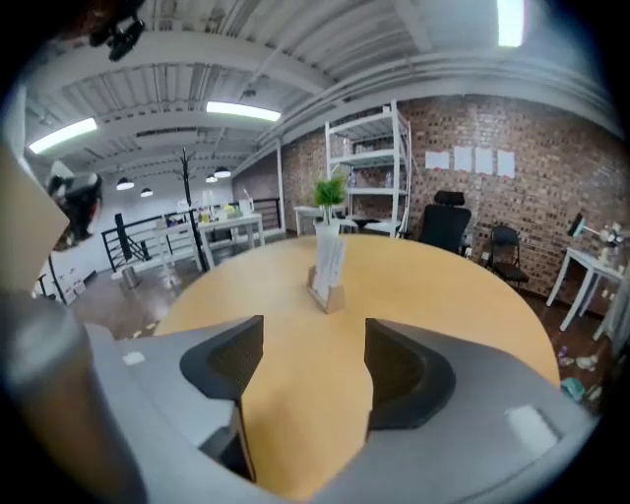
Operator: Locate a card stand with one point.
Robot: (327,265)
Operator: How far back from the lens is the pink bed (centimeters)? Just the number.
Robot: Not in frame
